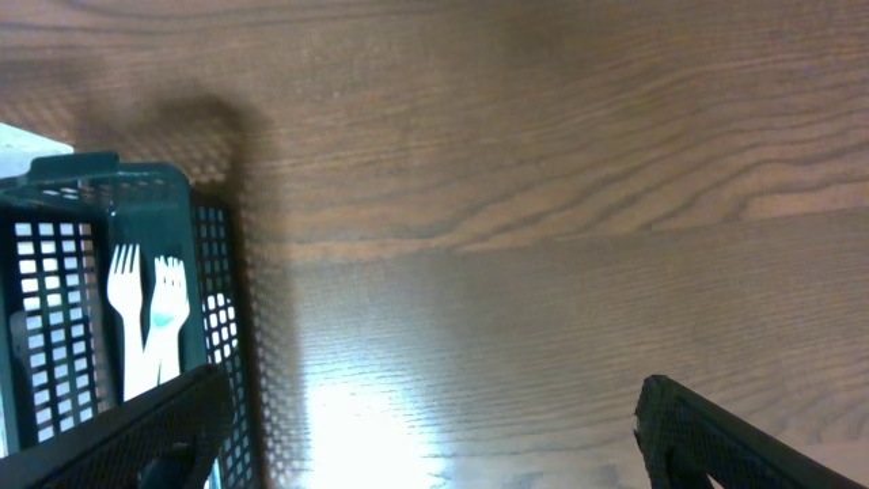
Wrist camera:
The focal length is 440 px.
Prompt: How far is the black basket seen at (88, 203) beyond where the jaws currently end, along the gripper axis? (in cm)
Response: Approximately 22.7 cm.

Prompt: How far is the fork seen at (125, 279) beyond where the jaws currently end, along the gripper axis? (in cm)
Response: Approximately 22.8 cm.

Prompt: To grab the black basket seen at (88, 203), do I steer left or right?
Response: Left.

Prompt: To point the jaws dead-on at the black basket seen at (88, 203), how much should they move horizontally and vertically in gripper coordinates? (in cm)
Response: Left by 25.0 cm / down by 3.5 cm.

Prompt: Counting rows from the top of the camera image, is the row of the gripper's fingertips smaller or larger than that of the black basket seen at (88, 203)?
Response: Larger.

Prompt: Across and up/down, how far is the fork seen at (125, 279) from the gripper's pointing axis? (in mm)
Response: Left by 242 mm / down by 98 mm.

